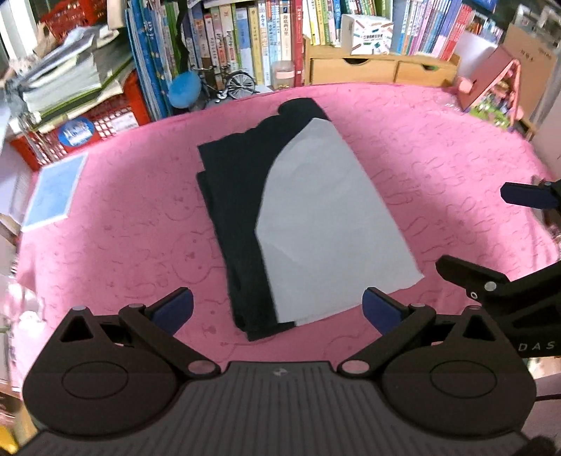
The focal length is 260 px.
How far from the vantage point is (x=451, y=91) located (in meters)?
0.56

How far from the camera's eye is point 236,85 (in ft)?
1.65

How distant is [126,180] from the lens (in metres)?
0.40

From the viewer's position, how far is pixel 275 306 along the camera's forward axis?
269 millimetres

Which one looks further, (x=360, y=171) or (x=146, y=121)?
(x=146, y=121)

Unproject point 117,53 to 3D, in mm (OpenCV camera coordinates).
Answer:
(-307, -329, 340)

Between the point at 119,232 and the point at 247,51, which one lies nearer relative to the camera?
the point at 119,232

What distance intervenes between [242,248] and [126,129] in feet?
1.36

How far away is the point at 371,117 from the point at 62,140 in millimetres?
672

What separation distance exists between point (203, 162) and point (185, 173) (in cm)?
9.5

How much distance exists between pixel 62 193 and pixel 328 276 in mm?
521

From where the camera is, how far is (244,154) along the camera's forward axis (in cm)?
32.5

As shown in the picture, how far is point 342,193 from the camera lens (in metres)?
0.33

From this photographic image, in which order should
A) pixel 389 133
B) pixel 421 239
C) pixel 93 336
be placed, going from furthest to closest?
pixel 389 133 > pixel 421 239 > pixel 93 336

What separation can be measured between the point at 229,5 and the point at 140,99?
257 millimetres

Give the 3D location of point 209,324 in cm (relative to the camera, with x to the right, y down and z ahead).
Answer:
(-8.0, 11.0, 27.9)

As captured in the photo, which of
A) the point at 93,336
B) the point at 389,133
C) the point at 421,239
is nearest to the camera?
the point at 93,336

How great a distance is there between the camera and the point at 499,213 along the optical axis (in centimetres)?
36.0

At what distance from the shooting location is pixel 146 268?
1.031 feet

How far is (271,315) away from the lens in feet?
0.87

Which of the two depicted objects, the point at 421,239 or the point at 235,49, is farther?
the point at 235,49

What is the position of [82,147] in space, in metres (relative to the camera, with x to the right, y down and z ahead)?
(-0.448, -0.182, 0.451)

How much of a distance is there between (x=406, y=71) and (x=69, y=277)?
836mm
